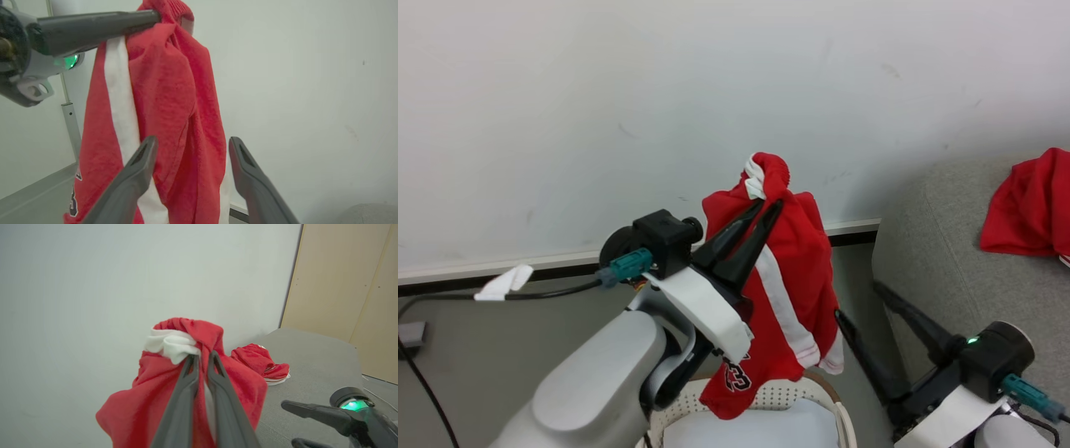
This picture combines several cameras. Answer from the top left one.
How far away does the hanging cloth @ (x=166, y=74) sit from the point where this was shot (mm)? roughly 130mm
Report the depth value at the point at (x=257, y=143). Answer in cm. roughly 57.0cm
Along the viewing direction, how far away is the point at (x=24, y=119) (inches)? roughly 26.2in
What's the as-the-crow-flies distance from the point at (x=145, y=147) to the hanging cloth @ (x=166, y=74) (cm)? roughly 5.6cm
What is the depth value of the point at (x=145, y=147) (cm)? roughly 9.7cm
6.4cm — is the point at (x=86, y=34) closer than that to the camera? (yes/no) no
